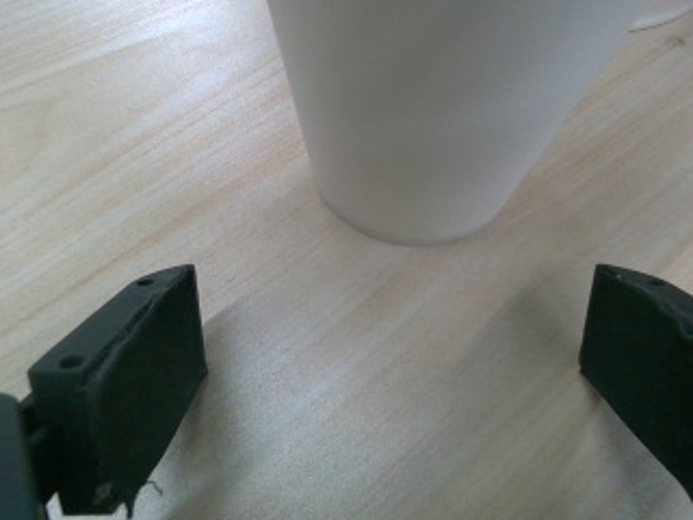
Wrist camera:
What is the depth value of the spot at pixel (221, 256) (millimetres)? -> 116
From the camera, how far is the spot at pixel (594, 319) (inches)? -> 3.5
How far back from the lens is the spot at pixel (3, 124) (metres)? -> 0.136
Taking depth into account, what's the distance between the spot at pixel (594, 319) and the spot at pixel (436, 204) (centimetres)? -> 3.8
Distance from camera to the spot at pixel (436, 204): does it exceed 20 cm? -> No
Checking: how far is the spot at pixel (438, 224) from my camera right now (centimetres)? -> 11.0
